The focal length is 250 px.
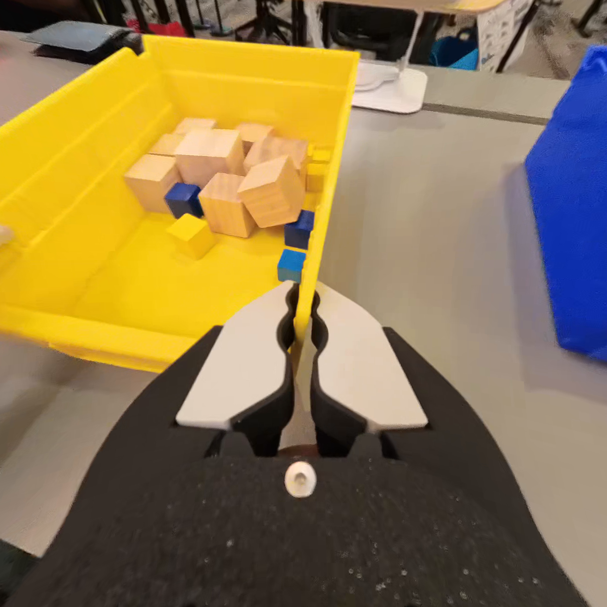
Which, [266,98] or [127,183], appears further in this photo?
[266,98]

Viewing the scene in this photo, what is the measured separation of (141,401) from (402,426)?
0.222 feet

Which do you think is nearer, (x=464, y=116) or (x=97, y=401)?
(x=97, y=401)

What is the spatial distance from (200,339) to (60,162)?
209 millimetres

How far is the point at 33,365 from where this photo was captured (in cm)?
18.9

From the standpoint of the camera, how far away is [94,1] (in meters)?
0.936

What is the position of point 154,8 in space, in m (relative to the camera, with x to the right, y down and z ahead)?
(-1.490, -2.946, 2.539)

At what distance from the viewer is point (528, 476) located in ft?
0.506

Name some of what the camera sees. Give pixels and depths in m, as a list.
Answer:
- blue box [578, 197]: 0.210 m
- white flat stand [390, 88]: 0.423 m
- blue cube [290, 264]: 0.207 m

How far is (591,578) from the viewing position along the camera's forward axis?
132 mm

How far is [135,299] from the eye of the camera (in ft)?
0.699

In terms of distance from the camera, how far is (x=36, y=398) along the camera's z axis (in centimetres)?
17.7

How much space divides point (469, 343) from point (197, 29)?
4100mm

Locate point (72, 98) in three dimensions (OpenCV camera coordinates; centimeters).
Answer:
(-17.2, -15.2, 18.9)

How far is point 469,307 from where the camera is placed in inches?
8.46

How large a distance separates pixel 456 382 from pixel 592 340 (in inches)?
3.54

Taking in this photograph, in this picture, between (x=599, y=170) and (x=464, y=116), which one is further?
(x=464, y=116)

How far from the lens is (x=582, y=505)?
147mm
